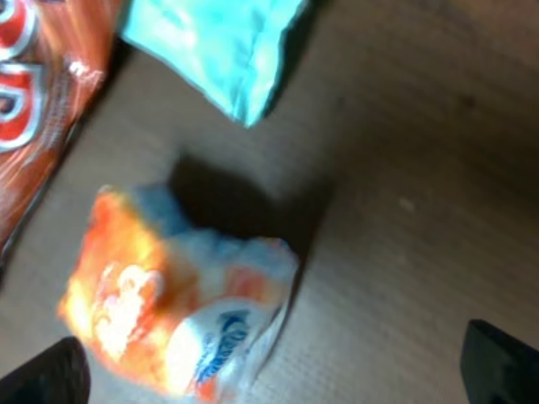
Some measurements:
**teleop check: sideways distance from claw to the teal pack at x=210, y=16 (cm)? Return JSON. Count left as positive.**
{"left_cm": 1.5}

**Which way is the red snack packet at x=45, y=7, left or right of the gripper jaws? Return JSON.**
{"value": "left"}

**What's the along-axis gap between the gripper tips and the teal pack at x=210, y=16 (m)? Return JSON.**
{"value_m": 0.061}

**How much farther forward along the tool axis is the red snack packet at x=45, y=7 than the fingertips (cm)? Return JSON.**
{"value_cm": 6.8}

